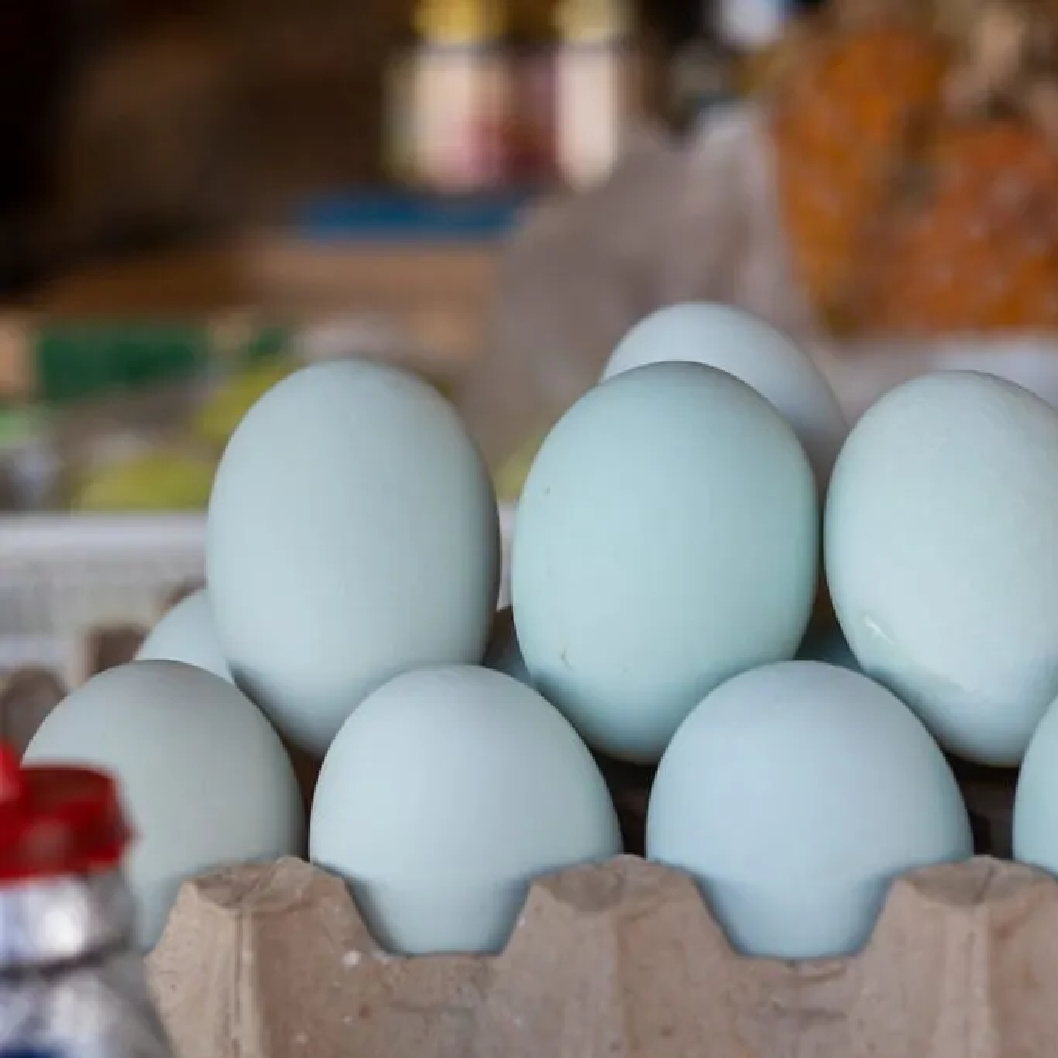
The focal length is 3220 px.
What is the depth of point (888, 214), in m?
0.871
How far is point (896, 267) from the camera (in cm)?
87.6
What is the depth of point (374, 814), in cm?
48.7
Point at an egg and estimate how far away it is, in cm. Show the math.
Position in the image: (347, 541)
Endpoints: (310, 750), (383, 367)
Apparent size = sqrt((383 - 310)**2 + (750 - 367)**2) = 390 px
Actual size ~ 6.2 cm
Depth = focal length * actual size / apparent size = 3220 * 6.2 / 390 = 51.2 cm
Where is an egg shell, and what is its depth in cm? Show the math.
Position in the image: (662, 550)
Endpoints: (598, 747), (719, 374)
Apparent size = sqrt((719 - 598)**2 + (747 - 374)**2) = 392 px
Actual size ~ 6.1 cm
Depth = focal length * actual size / apparent size = 3220 * 6.1 / 392 = 50.1 cm
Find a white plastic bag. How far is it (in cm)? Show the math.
Position in the image: (626, 271)
Endpoints: (462, 401), (770, 160)
Apparent size = sqrt((770 - 462)**2 + (401 - 160)**2) = 391 px
Actual size ~ 10.7 cm
Depth = focal length * actual size / apparent size = 3220 * 10.7 / 391 = 88.1 cm
